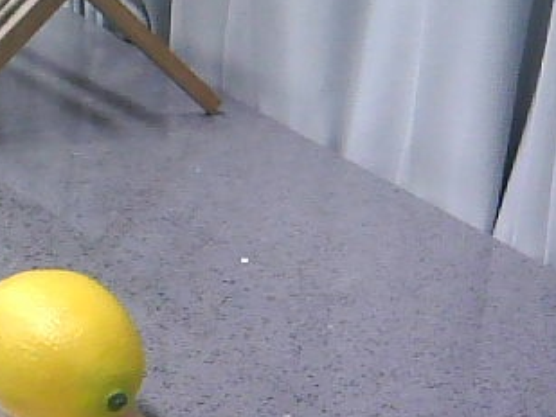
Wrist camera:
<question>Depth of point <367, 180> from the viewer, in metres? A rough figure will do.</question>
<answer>About 0.75 metres.</answer>
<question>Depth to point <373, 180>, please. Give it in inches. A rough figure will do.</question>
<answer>About 29 inches.</answer>
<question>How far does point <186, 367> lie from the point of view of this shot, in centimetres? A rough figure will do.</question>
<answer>About 47 centimetres.</answer>
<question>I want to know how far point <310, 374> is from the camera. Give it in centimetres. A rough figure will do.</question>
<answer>About 48 centimetres.</answer>
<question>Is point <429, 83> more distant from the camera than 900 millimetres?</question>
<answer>No.</answer>
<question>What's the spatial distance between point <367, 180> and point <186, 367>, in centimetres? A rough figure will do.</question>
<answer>About 32 centimetres.</answer>
